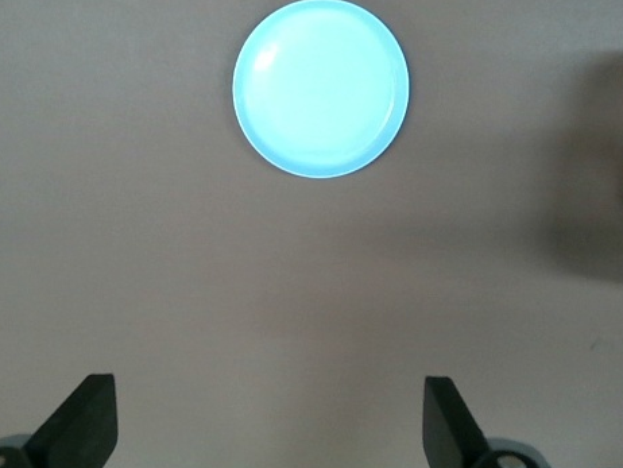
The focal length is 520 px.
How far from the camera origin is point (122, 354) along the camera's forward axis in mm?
650

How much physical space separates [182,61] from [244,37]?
0.236 ft

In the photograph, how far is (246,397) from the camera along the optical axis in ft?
2.18

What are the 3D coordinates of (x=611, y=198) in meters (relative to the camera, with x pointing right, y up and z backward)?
(0.338, 0.040, -0.590)

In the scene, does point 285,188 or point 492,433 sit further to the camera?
point 492,433

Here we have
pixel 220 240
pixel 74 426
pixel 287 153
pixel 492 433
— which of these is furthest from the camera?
pixel 492 433

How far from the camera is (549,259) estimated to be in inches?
24.05

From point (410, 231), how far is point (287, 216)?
142 millimetres

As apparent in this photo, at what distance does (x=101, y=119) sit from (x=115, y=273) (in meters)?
0.18

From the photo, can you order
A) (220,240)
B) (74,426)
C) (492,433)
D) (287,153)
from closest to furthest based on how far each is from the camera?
(74,426) → (287,153) → (220,240) → (492,433)

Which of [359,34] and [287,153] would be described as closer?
[359,34]

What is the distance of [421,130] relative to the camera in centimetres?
57.0

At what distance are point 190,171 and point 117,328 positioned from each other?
21.8cm

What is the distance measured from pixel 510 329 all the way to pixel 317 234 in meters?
0.26

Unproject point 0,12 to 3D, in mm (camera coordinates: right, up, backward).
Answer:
(-333, 237, -537)

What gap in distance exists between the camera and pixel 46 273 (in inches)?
24.43

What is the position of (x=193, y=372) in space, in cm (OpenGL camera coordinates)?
(-14.7, -17.2, -65.6)

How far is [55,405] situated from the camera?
26.46 inches

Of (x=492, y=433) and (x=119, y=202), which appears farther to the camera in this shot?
(x=492, y=433)

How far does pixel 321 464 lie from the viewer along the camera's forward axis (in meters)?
0.69

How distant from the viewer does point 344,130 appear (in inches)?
22.19

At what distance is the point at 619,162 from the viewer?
0.58 meters

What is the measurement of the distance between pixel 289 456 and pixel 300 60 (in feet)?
1.62
